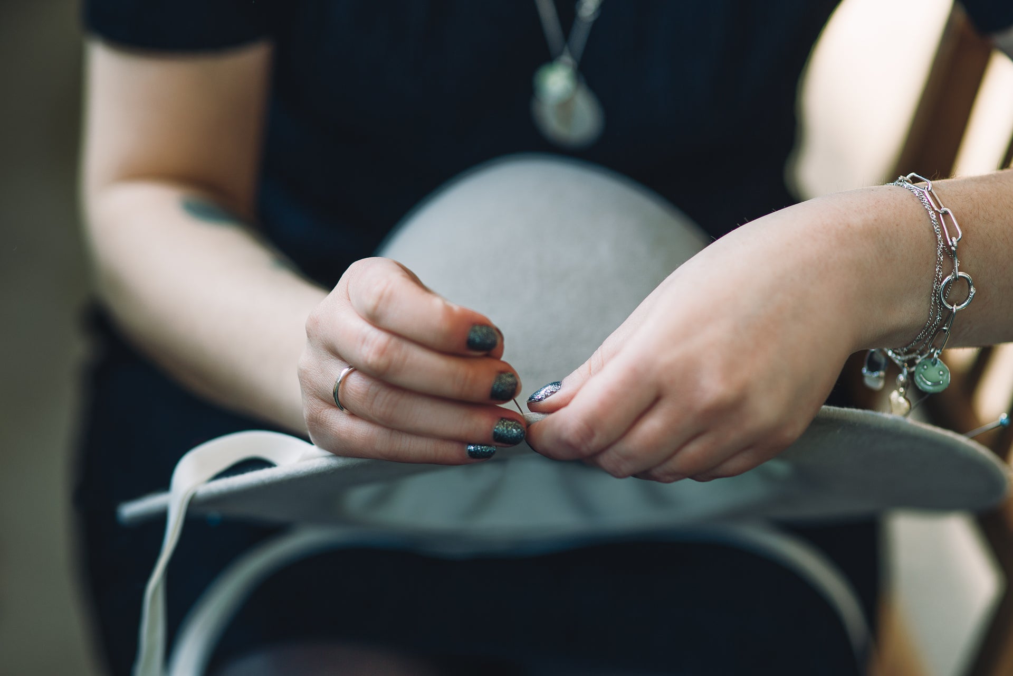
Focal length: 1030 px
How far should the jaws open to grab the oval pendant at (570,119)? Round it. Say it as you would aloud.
Three centimetres
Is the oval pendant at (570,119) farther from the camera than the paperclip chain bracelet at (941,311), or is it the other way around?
The oval pendant
